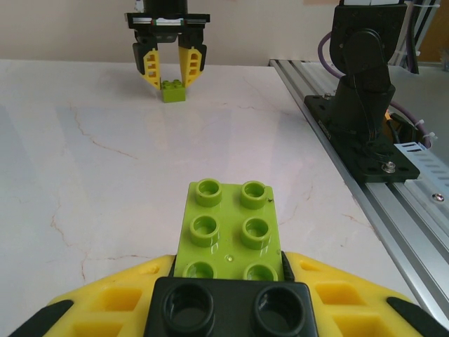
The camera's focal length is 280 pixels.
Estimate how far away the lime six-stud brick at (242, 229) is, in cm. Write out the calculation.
Physical size ≈ 3.1 cm
Endpoints: (182, 227), (278, 231)
Size in the image = sqrt((278 - 182)^2 + (231 - 227)^2) = 96 px
Distance = focal length * physical size / size in the image = 280 * 3.1 / 96 = 9.0 cm
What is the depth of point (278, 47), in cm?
59.3
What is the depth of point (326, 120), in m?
0.362
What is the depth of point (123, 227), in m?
0.221
